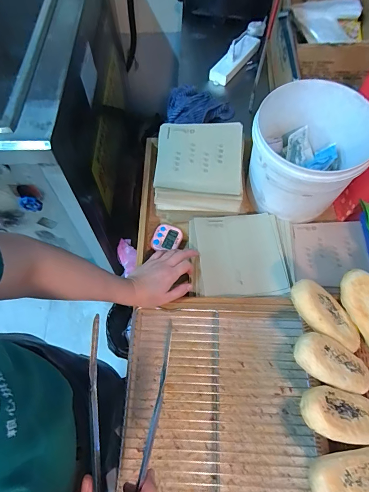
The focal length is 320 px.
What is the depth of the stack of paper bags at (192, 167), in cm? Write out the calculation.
Endpoints: (199, 123), (199, 211)
True span ≈ 18.8 cm
Span in the image = 211 - 123 = 88 px
Depth = focal length × true span / span in the image = 320 × 18.8 / 88 = 68.4 cm
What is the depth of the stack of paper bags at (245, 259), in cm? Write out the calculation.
Endpoints: (189, 247), (282, 247)
True span ≈ 18.6 cm
Span in the image = 282 - 189 = 93 px
Depth = focal length × true span / span in the image = 320 × 18.6 / 93 = 64.0 cm
